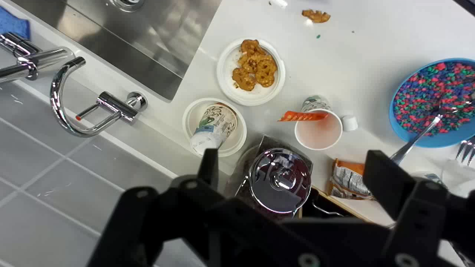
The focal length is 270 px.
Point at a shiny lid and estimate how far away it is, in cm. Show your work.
Location: (279, 173)
Endpoints: (279, 148), (279, 212)
Apparent span = 212 - 148 = 64 px
Real span: about 13.9 cm
Distance from the camera = focal length * real span / apparent span = 270 * 13.9 / 64 = 58.6 cm
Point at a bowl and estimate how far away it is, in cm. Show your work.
Location: (254, 97)
Endpoints: (231, 42), (268, 101)
Apparent span = sqrt((268 - 231)^2 + (101 - 42)^2) = 70 px
Real span: about 15.1 cm
Distance from the camera = focal length * real span / apparent span = 270 * 15.1 / 70 = 58.2 cm
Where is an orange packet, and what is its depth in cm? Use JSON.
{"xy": [292, 116], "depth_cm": 55.9}
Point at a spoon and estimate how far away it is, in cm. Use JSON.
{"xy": [441, 111], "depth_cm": 53.0}
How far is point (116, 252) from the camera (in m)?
0.080
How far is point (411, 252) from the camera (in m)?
0.072
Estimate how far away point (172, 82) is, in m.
0.712
